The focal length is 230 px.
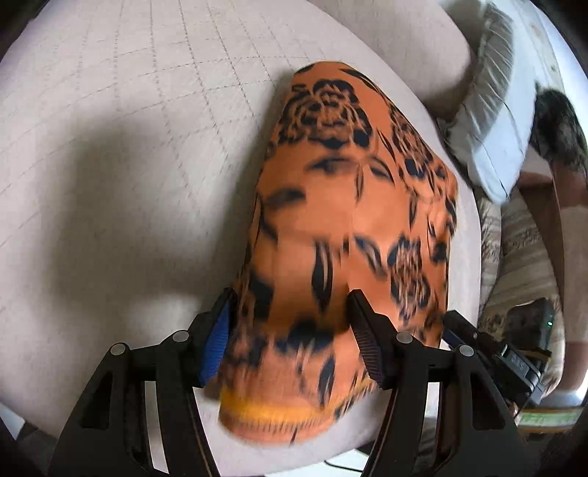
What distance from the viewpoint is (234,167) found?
0.142 m

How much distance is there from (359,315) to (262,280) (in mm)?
47

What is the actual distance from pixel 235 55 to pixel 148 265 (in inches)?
7.17

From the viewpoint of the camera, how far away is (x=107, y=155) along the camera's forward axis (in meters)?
0.097

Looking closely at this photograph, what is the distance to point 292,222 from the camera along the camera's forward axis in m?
0.109

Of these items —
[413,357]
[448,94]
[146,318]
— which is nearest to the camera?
[413,357]

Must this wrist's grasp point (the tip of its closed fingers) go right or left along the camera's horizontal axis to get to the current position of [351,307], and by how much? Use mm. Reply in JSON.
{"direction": "right", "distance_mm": 29}

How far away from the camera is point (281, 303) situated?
0.102 m

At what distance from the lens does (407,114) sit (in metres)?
0.305

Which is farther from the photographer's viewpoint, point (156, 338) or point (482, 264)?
point (482, 264)

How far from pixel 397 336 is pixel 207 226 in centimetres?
11.6

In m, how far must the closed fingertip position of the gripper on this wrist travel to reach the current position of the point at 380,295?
0.056

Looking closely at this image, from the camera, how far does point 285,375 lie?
9.4 centimetres

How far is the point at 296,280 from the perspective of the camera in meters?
0.104

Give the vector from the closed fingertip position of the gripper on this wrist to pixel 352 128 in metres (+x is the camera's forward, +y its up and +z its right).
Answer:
(0.001, 0.106, 0.040)

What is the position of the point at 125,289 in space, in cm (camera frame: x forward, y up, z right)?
(10.0, -2.8, -9.3)

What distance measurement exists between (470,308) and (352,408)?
0.423m

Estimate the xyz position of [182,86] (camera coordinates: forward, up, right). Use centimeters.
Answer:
(12.3, 11.1, -7.9)

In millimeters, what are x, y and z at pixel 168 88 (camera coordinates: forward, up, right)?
(117, 107, -87)

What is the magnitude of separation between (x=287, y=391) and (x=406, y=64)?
1.949 ft

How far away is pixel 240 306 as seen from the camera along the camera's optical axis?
0.347ft

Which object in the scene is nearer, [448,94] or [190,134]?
[190,134]

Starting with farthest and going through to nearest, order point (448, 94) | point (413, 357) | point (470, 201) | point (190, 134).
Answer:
1. point (470, 201)
2. point (448, 94)
3. point (190, 134)
4. point (413, 357)

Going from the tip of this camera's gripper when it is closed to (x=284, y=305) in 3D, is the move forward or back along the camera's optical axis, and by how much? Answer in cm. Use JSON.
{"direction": "back", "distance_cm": 2.9}

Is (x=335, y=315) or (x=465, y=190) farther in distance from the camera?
(x=465, y=190)

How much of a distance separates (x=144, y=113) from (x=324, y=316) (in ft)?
0.537

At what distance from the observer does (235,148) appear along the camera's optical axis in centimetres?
14.3
